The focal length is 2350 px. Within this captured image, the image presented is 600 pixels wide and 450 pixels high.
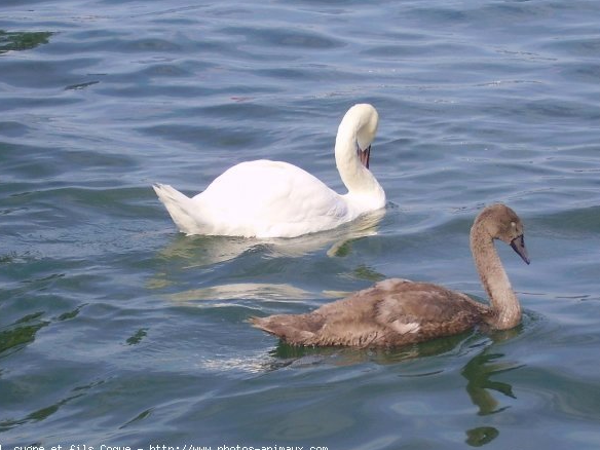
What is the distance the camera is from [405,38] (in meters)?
30.5

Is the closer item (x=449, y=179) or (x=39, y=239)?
(x=39, y=239)

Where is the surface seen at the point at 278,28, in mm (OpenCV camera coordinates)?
(-282, -2639, 31471)

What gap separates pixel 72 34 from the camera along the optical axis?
31.5m

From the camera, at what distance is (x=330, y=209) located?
19034mm

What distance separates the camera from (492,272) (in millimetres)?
14464

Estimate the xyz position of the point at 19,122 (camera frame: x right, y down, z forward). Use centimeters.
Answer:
(-288, -105, 2405)

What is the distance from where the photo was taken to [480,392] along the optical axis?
41.4ft

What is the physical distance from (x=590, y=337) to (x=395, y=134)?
32.5 ft

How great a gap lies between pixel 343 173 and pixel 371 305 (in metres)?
6.71

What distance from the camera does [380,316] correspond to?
13563 millimetres

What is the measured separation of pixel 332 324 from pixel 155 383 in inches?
47.0

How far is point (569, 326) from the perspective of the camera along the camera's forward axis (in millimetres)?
14372

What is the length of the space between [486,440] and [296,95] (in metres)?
14.9

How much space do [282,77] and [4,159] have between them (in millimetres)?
6905

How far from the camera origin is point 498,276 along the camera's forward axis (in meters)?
14.4

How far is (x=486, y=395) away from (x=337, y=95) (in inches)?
547

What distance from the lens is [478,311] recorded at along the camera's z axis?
1416 cm

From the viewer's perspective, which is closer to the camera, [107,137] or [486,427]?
[486,427]

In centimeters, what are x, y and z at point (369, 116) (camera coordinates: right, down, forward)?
(61, -95, 2058)

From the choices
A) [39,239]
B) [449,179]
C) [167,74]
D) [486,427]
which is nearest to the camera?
[486,427]

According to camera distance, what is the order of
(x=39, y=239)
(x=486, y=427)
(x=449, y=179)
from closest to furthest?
1. (x=486, y=427)
2. (x=39, y=239)
3. (x=449, y=179)

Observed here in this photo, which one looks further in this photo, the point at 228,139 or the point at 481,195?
the point at 228,139
